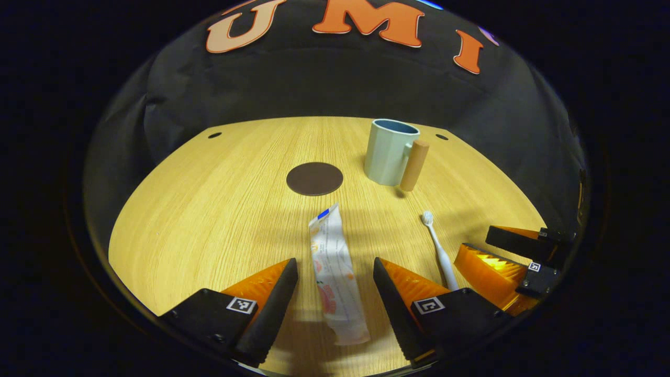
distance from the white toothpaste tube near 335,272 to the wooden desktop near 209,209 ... 21.6 cm
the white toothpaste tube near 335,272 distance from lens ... 14.9 cm
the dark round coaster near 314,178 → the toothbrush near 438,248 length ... 22.5 cm
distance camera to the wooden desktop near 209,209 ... 20.9 cm
